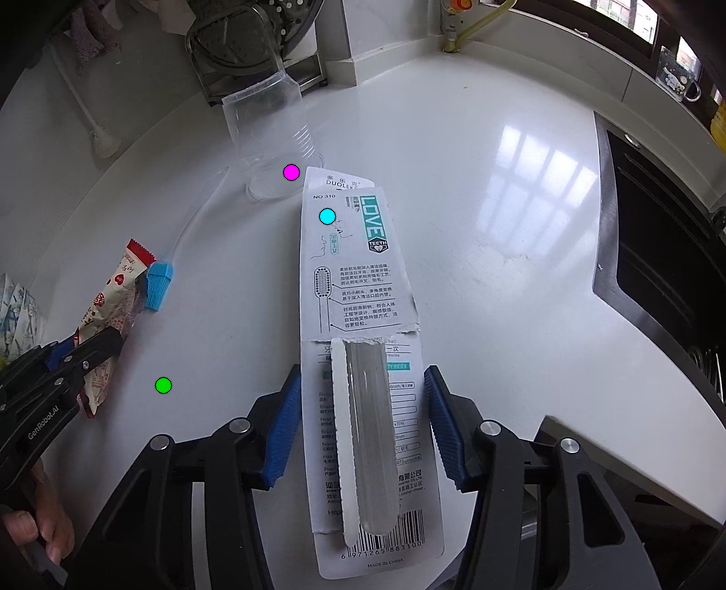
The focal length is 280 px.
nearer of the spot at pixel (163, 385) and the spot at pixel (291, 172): The spot at pixel (163, 385).
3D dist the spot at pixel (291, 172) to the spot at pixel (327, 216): 8 cm.
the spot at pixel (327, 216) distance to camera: 15 cm.
